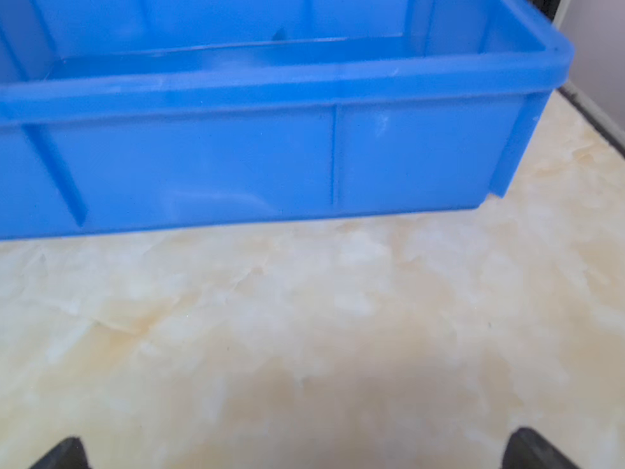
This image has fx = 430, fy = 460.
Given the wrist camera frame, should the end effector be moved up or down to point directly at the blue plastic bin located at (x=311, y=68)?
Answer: up
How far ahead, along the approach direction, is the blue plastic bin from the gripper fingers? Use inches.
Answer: 5.3 inches
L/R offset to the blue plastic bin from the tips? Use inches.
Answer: 0.3 inches right
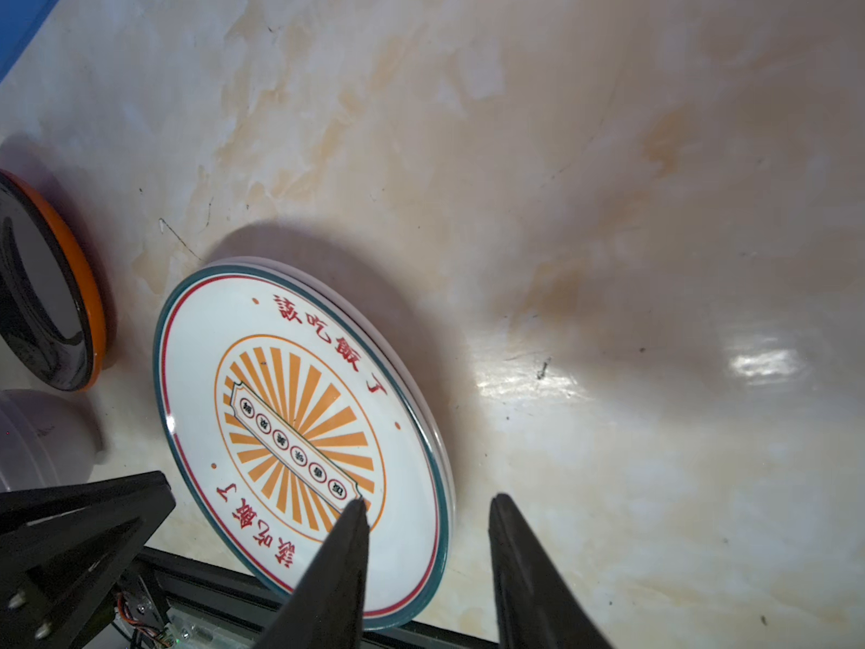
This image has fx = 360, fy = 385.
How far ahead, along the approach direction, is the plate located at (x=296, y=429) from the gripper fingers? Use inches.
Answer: 3.1 inches
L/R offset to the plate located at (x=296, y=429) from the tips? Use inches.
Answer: 2.6 inches left
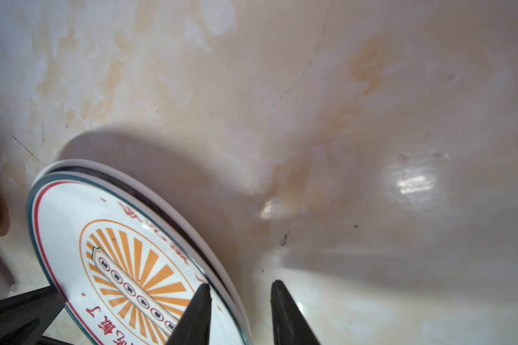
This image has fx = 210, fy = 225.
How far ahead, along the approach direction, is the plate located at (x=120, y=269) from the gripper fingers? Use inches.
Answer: 1.7 inches
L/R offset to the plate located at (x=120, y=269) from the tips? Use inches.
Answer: 3.3 inches left
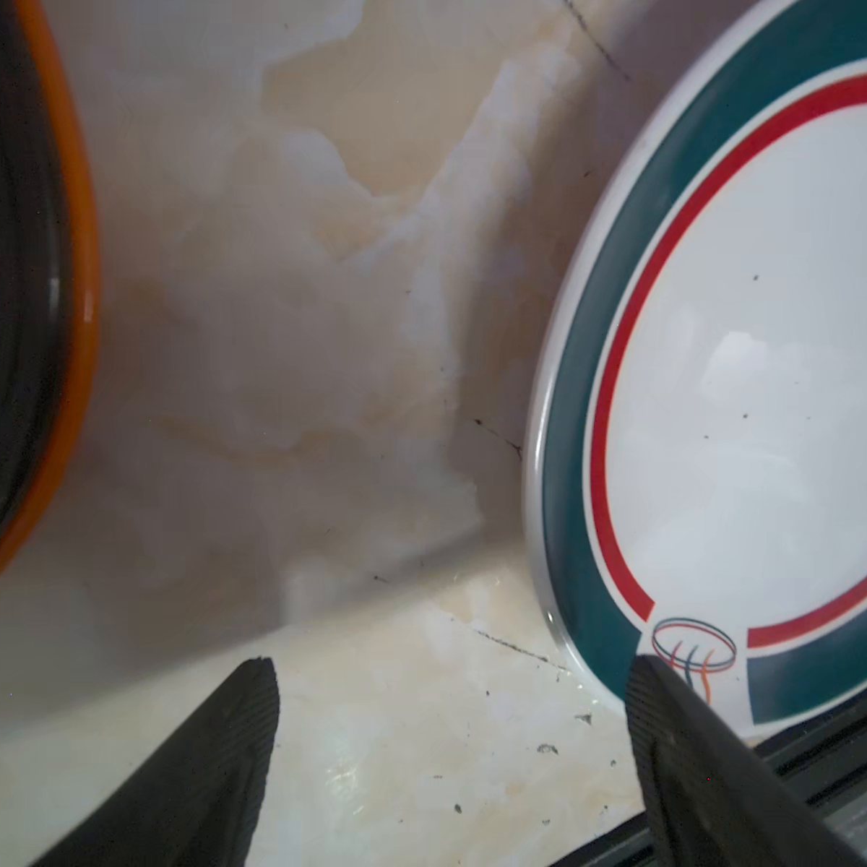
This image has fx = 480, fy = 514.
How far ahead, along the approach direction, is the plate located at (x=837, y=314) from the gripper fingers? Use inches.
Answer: 2.1 inches
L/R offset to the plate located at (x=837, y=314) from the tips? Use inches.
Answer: 3.8 inches right
